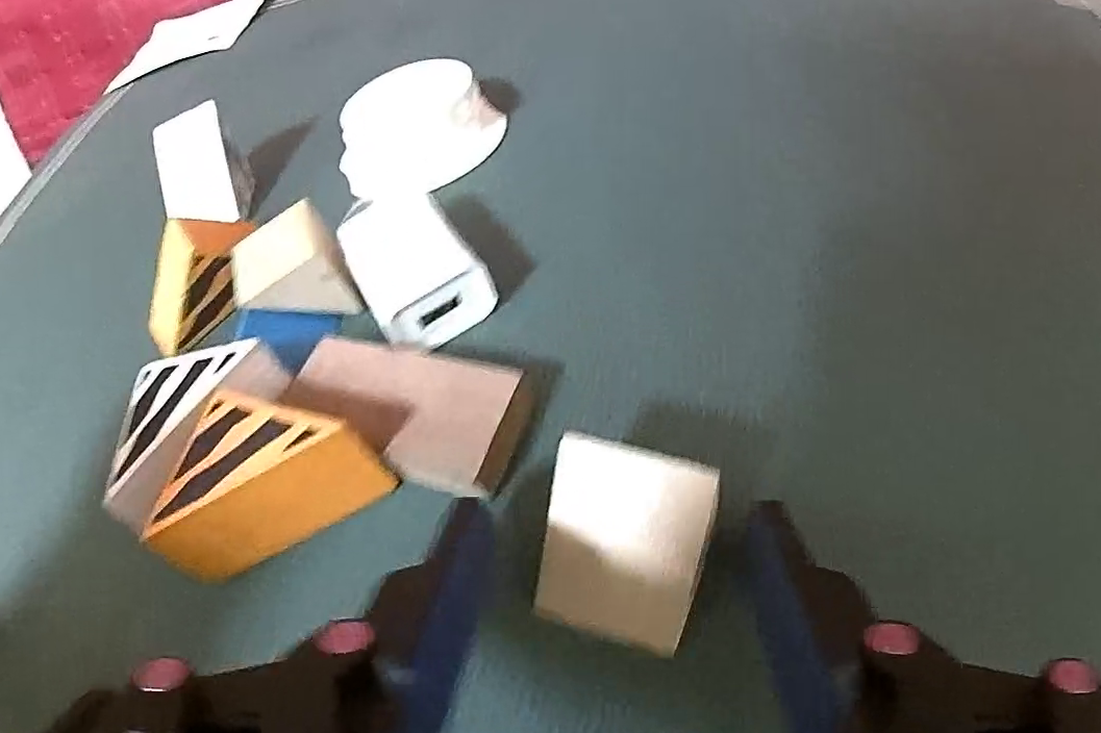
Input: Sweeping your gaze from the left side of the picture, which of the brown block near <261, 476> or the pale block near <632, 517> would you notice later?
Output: the pale block
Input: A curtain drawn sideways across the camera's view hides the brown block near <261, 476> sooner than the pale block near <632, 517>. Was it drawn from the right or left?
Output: left
